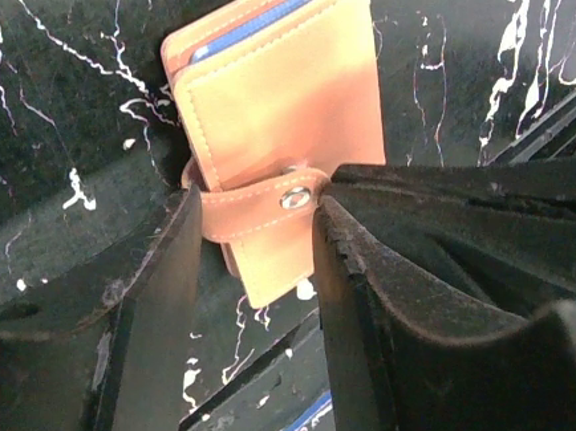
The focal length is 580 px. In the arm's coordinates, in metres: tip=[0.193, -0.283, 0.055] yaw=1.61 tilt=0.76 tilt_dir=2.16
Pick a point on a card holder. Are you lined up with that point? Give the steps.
Card holder: at (278, 101)
Going straight down, the gripper lands at: (208, 165)
Error right in the image ≈ 0.024 m
Error up in the image ≈ 0.014 m
Image right, in the arm's axes = (cos(yaw), sin(yaw)) = (cos(1.61), sin(1.61)) = (-0.039, 0.999)
Image up, in the arm's axes = (-sin(yaw), cos(yaw)) = (-0.999, -0.039)
Move = error right × image right + error up × image up = 0.024 × (-0.039, 0.999) + 0.014 × (-0.999, -0.039) = (-0.015, 0.023) m
Target = tip + move = (0.193, -0.283) + (-0.015, 0.023) = (0.178, -0.260) m
Distance to move = √((-0.015)² + 0.023²) = 0.027 m
Lined up (within 0.02 m)? 0.027 ≥ 0.02, so no
